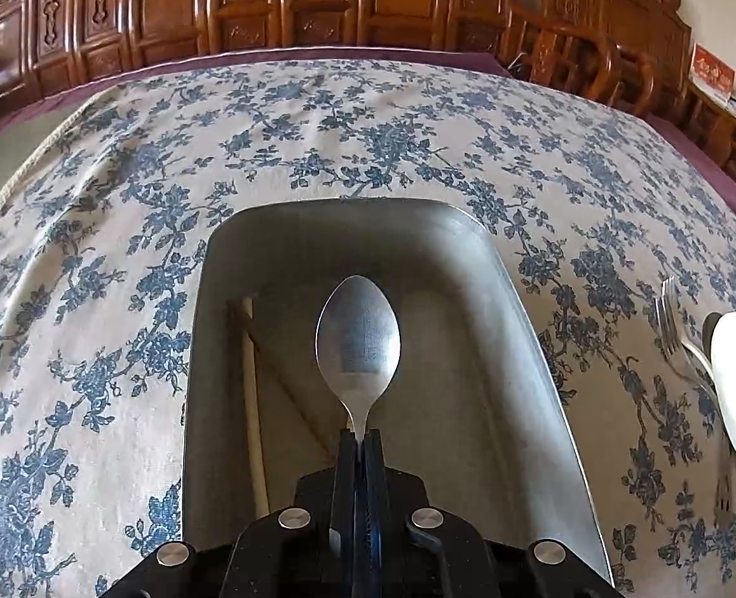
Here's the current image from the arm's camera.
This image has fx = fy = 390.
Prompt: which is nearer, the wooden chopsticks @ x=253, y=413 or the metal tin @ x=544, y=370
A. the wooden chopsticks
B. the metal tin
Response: B. the metal tin

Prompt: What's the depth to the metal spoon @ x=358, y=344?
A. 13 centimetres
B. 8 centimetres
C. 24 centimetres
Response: A. 13 centimetres

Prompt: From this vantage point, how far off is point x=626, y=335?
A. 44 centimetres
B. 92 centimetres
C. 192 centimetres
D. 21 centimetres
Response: D. 21 centimetres

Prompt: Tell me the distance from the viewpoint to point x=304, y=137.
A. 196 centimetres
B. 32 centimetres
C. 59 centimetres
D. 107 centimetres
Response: B. 32 centimetres

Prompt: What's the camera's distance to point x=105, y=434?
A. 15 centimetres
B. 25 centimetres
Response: A. 15 centimetres

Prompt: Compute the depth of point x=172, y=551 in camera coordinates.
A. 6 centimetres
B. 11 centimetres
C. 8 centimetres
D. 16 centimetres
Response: A. 6 centimetres

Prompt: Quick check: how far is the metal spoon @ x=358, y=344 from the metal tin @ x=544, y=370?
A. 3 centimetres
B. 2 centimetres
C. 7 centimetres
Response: C. 7 centimetres

